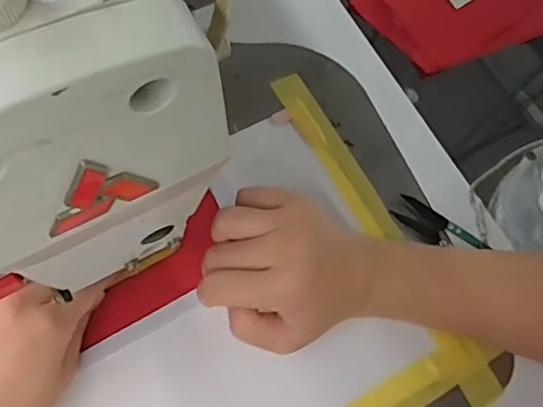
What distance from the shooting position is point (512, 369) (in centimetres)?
37.9

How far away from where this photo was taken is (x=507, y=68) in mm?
470

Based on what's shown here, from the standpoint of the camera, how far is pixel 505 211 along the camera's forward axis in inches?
18.17

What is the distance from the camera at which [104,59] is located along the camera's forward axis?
0.139m

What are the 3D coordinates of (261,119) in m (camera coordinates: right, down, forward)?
(-0.008, -0.065, 0.427)

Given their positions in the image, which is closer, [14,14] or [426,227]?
[14,14]

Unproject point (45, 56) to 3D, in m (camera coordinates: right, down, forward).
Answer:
(-0.056, -0.036, 0.136)

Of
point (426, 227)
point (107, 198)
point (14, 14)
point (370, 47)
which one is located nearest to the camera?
point (14, 14)

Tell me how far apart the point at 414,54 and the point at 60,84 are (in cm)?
37.1

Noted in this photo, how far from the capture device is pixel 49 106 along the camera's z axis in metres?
0.140

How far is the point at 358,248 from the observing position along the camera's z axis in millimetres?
355

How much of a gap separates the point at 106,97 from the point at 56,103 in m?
0.013

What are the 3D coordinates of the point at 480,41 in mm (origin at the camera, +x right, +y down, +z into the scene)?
(173, -136, 467)

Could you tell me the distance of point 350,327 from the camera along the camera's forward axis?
385 mm

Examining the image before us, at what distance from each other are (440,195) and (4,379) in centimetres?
30.5

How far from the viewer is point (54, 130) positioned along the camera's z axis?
0.149 metres

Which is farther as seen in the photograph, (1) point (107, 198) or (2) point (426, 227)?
(2) point (426, 227)

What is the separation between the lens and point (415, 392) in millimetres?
378

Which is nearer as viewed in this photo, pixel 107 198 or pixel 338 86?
pixel 107 198

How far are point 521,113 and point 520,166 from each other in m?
0.054

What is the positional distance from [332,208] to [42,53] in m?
0.295

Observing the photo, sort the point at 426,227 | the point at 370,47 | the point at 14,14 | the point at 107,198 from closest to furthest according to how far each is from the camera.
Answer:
the point at 14,14 → the point at 107,198 → the point at 426,227 → the point at 370,47

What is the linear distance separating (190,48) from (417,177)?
0.998 feet
